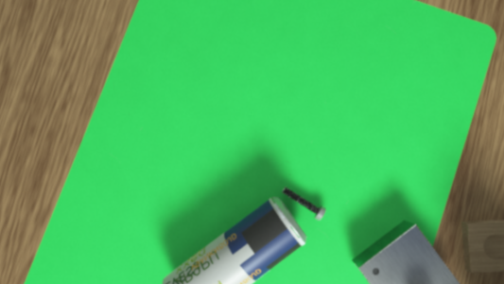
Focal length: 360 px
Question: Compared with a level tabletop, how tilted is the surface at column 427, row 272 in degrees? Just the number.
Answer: 0

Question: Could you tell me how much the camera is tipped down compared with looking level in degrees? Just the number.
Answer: 84

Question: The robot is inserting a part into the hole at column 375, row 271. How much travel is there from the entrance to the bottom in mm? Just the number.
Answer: 5

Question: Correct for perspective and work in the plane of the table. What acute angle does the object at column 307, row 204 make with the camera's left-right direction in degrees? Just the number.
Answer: 33

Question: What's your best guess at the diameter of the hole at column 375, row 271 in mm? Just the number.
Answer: 7

